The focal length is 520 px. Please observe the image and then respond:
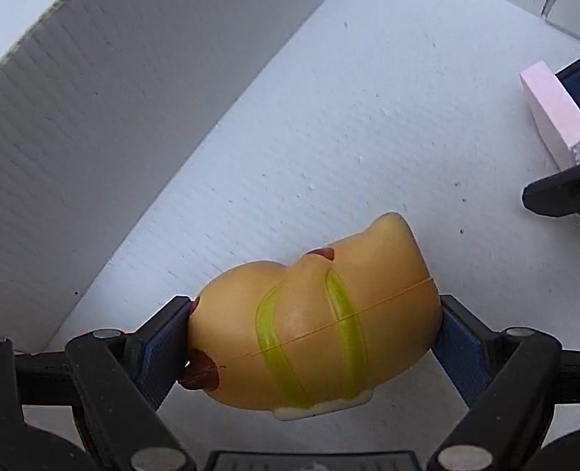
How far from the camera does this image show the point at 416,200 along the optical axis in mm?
205

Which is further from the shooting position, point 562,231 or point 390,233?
point 562,231

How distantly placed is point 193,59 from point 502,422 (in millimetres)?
164

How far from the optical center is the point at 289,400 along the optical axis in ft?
0.425

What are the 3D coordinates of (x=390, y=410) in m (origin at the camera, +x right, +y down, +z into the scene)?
(0.035, 0.063, 0.180)

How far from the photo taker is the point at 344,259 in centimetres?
13.0

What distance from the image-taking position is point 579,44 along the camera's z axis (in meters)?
0.220

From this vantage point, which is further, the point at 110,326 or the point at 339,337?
the point at 110,326

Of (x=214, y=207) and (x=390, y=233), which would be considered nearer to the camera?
(x=390, y=233)

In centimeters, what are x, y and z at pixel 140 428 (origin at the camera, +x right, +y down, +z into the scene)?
(-2.2, 2.8, 7.1)

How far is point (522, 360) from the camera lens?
86mm

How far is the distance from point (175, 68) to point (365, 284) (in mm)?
109

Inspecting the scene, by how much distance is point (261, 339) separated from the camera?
125mm

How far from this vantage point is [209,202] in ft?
0.703

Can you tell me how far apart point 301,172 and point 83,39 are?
105mm

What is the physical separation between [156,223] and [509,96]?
0.164 m

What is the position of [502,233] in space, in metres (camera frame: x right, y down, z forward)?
(0.083, 0.000, 0.196)

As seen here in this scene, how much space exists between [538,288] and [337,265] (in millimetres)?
103

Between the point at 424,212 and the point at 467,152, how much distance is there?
1.31 inches

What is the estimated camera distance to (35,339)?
0.191 metres

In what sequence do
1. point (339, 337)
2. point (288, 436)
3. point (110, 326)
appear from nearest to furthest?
point (339, 337) < point (288, 436) < point (110, 326)

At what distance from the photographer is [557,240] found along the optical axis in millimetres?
192

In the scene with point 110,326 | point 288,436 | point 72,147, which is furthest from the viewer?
point 110,326
